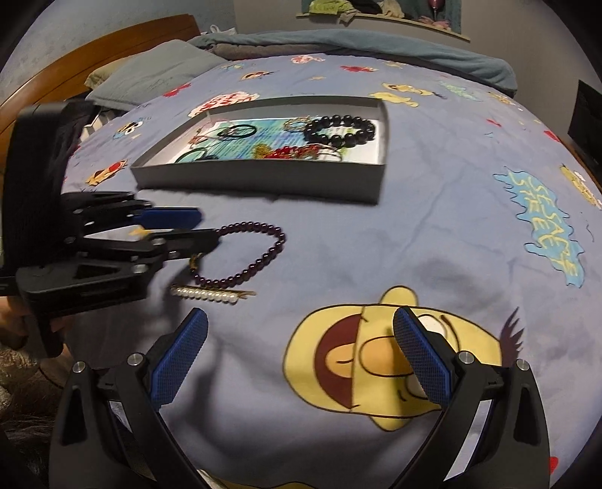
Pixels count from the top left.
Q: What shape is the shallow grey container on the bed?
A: It is rectangular.
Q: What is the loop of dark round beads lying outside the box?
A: A beaded bracelet
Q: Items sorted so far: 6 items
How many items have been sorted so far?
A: So far, 6 items have been sorted.
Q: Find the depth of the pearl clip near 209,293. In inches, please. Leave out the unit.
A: 5.7
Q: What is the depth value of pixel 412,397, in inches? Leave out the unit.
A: 3.6
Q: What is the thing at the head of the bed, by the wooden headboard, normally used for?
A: It is a pillow, normally used for resting your head on while lying down.
